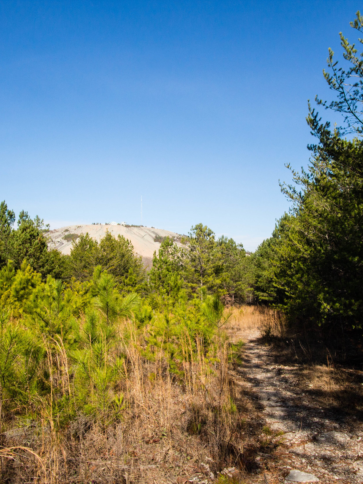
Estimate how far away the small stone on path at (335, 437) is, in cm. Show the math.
Edges: (317, 436), (350, 439)
Real size ≈ 34.1 cm
Size in the image = √((350 - 317)² + (439 - 436)²) = 33 px
Focal length ≈ 310 px
Depth = focal length × real size / size in the image = 310 × 34.1 / 33 = 320.3 cm
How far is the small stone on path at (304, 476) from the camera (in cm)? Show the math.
Edges: (285, 477), (319, 479)
Real size ≈ 27.1 cm
Size in the image = √((319 - 285)² + (479 - 477)²) = 34 px
Depth = focal length × real size / size in the image = 310 × 27.1 / 34 = 247.1 cm
